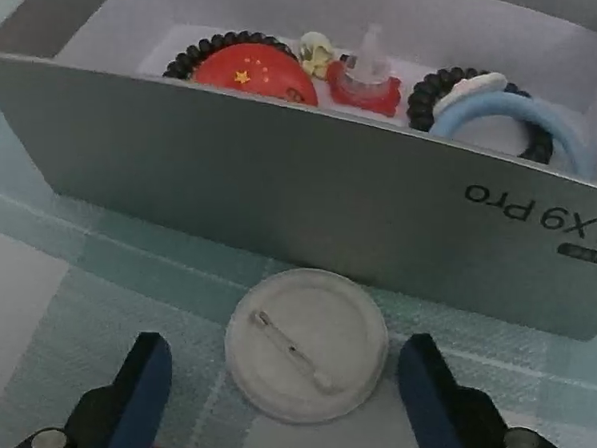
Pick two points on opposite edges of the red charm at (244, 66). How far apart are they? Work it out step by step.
True span ≈ 3.5 cm
Edges: (206, 59), (309, 79)
Span in pixels = √((309 - 206)² + (79 - 59)²) = 105 px
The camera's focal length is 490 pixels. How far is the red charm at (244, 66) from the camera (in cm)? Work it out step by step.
Depth = focal length · true span / span in pixels = 490 · 3.5 / 105 = 16.3 cm
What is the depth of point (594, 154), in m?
0.14
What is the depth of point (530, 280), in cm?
10.6
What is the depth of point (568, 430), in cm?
10.9
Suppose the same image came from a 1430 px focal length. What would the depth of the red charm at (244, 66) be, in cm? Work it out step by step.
Depth = focal length · true span / span in pixels = 1430 · 3.5 / 105 = 47.7 cm
